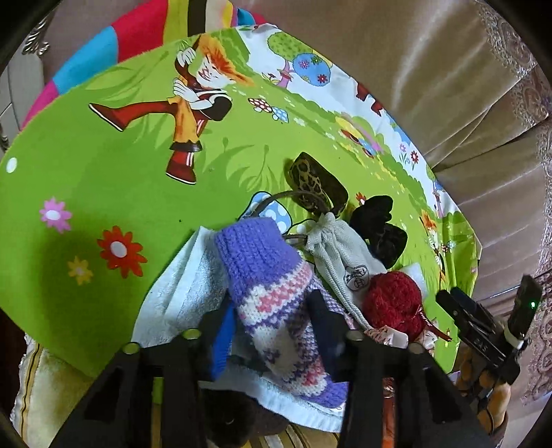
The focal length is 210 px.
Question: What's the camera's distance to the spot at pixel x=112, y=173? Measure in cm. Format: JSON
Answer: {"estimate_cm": 11.2}

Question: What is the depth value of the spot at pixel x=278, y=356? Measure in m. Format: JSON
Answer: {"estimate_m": 0.096}

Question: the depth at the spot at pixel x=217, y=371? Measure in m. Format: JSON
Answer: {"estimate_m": 0.070}

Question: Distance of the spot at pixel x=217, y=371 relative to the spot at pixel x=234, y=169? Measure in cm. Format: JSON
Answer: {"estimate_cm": 16.1}

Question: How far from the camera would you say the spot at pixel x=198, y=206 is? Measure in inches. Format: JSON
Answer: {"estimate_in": 6.0}

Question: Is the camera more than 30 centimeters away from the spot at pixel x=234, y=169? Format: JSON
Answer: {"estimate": false}

